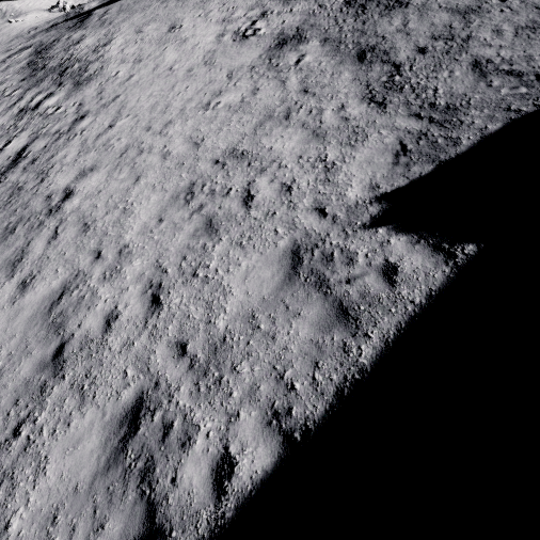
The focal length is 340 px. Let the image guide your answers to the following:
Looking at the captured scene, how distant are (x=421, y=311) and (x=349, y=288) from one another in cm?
128

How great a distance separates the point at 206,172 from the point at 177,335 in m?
5.14

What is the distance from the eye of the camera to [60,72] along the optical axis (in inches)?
751

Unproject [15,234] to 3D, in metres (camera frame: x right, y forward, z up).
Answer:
(-7.61, 10.60, 1.12)

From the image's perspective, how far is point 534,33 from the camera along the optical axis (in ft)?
30.9

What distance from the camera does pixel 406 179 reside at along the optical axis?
753cm

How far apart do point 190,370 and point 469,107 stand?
9.15 m

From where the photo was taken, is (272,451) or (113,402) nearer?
(272,451)

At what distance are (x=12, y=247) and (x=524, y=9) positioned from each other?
1795cm

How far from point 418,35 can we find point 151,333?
13.1m

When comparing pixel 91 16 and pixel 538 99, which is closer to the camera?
pixel 538 99

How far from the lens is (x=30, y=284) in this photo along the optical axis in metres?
9.04

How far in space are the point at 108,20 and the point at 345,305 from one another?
94.6 ft

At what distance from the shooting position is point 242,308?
6.78m

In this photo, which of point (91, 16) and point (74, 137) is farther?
point (91, 16)

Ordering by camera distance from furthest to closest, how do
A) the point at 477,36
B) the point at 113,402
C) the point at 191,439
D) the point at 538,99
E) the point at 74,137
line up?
the point at 74,137, the point at 477,36, the point at 538,99, the point at 113,402, the point at 191,439

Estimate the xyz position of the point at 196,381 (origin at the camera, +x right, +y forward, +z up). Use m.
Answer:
(-1.24, 6.15, -1.90)

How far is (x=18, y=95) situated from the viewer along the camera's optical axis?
18359 millimetres

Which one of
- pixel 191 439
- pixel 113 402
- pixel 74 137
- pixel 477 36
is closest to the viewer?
pixel 191 439

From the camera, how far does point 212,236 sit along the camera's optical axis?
8.24 m

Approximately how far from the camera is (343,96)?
409 inches

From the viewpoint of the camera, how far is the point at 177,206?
933 cm

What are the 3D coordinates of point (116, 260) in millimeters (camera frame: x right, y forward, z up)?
(-3776, 8698, 261)
